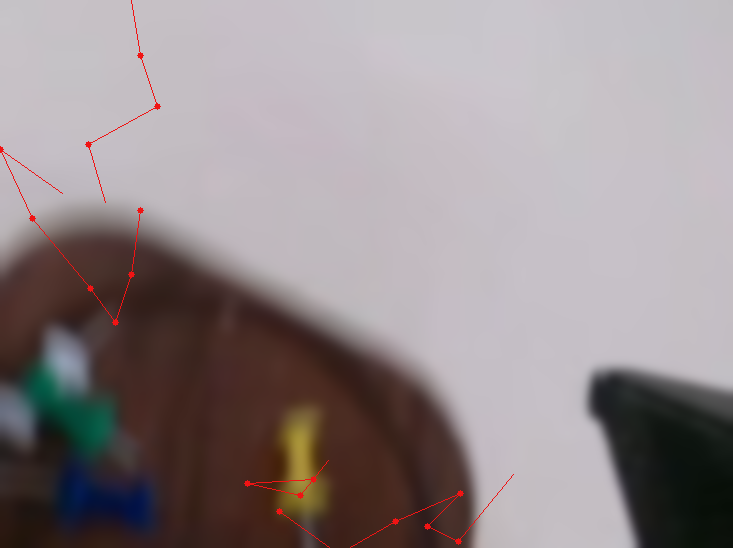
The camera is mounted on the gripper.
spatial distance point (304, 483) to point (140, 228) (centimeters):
5.1
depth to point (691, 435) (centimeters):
8.8
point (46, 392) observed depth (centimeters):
13.6
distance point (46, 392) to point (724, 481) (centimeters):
9.1
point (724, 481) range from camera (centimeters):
8.3
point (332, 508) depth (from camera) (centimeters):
16.6
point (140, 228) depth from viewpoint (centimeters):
16.6
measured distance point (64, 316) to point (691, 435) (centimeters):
9.4
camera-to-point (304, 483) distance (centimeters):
16.4
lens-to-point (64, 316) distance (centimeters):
14.7
